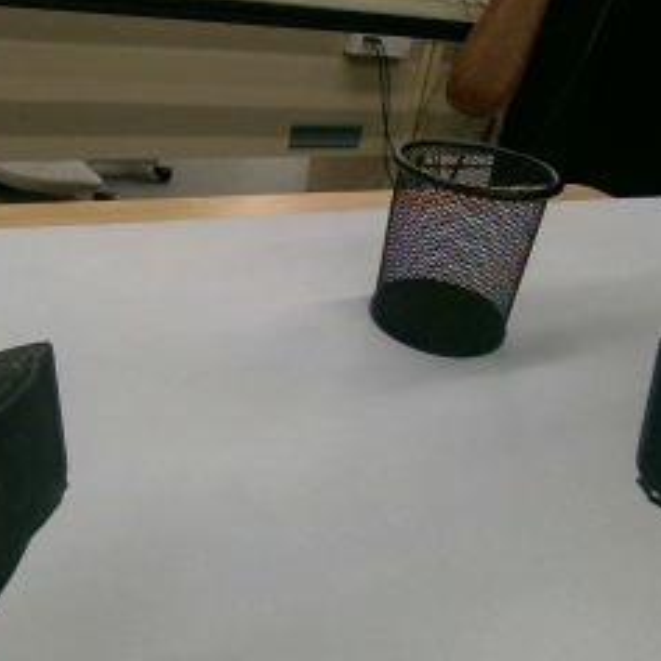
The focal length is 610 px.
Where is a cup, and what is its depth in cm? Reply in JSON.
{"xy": [453, 305], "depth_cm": 32.6}
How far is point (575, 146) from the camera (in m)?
1.429
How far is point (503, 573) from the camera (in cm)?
22.0
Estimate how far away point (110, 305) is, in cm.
34.4
